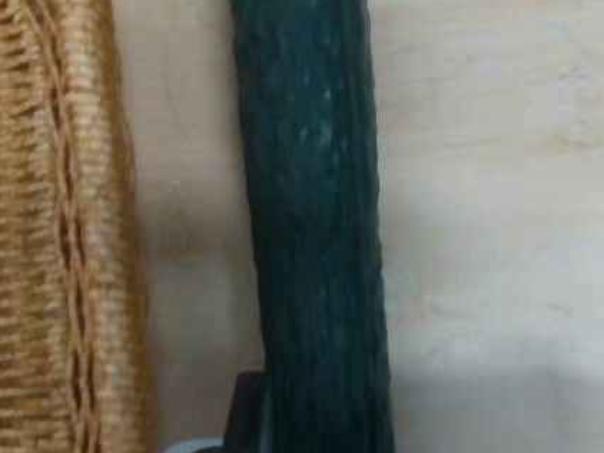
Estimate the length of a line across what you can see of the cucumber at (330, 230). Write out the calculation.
Real span: about 3.2 cm
Edge pixels: (253, 237), (377, 226)
Span in pixels = sqrt((377 - 253)^2 + (237 - 226)^2) = 124 px
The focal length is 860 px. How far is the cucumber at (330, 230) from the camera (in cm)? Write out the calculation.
Distance from the camera = focal length * real span / span in pixels = 860 * 3.2 / 124 = 22.2 cm
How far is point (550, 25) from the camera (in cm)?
24.2
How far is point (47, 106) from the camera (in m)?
0.255
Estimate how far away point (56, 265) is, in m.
0.250
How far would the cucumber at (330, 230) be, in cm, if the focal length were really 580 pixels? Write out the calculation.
Distance from the camera = focal length * real span / span in pixels = 580 * 3.2 / 124 = 15.0 cm
